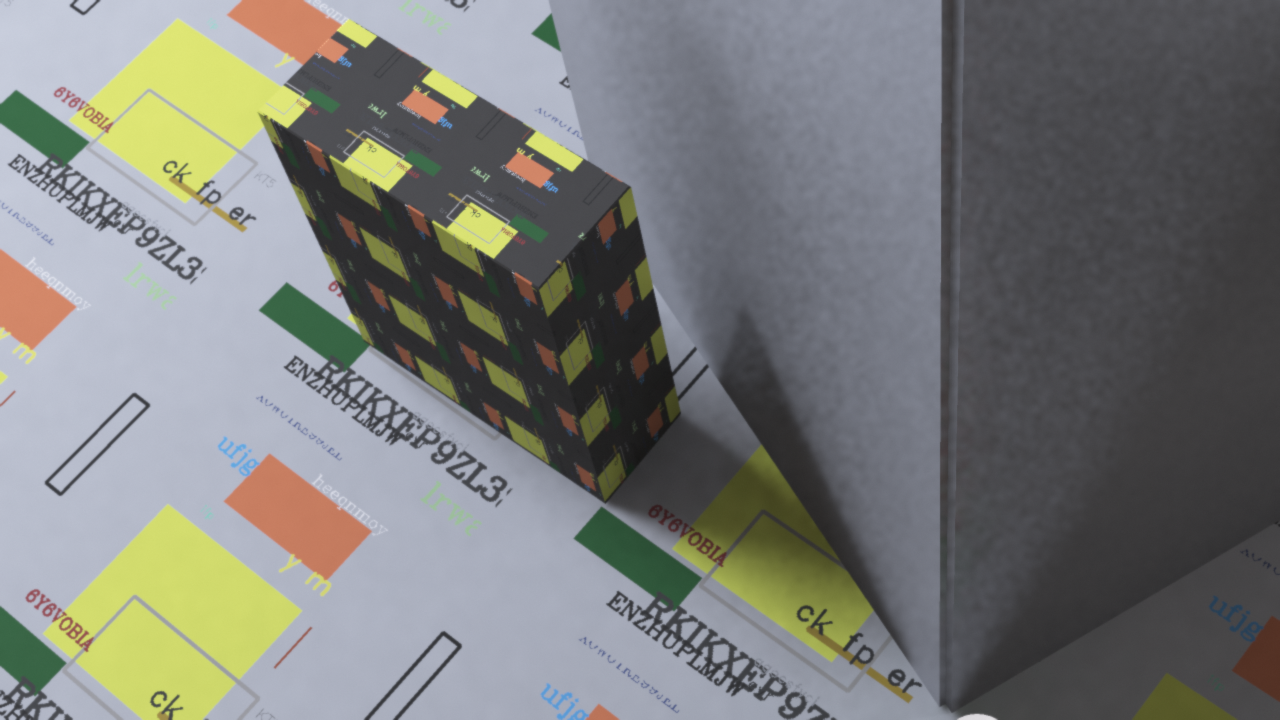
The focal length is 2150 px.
<question>Give the depth of the box at <480, 255> relative to the camera. In meters, please.</question>
<answer>0.954 meters.</answer>
<question>Give the depth of pixel <778, 455> relative to the camera. In meters, please.</question>
<answer>1.106 meters.</answer>
<question>Give the depth of pixel <1140, 553> relative to the camera. In meters, please.</question>
<answer>1.007 meters.</answer>
<question>Give the depth of pixel <380, 71> relative to the camera. In meters, please.</question>
<answer>1.007 meters.</answer>
<question>Give the depth of pixel <1243, 502> relative to the camera. In meters, please.</question>
<answer>1.026 meters.</answer>
